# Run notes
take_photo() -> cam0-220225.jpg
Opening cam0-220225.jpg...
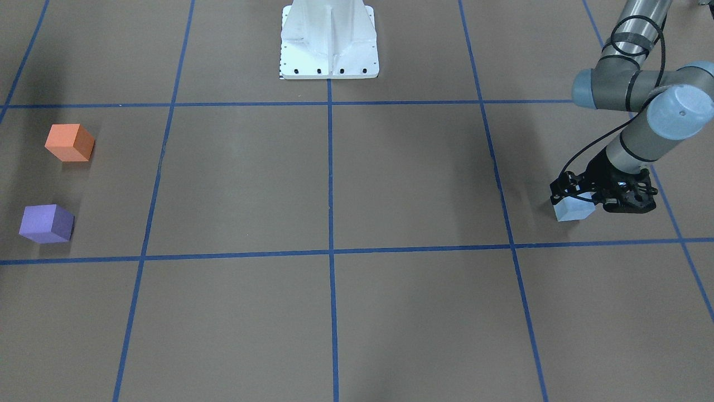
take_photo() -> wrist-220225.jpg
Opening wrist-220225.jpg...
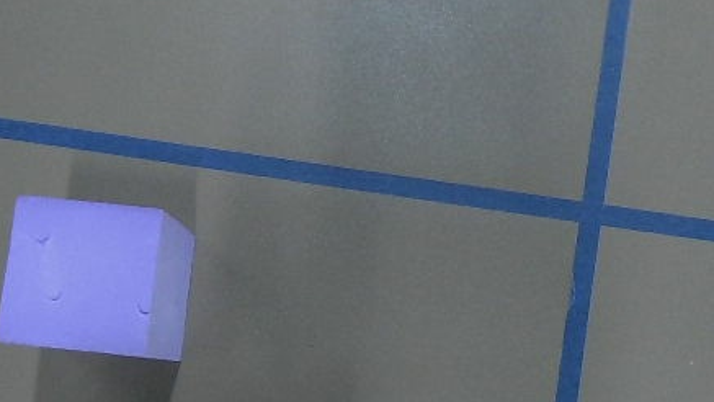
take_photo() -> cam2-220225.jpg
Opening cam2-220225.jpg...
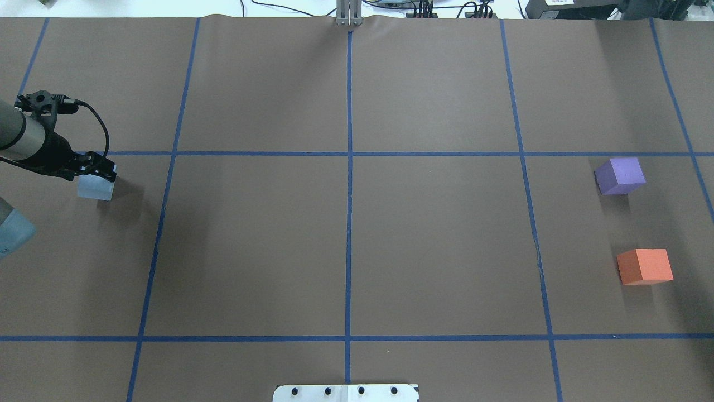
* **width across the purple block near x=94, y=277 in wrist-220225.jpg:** 81 millimeters
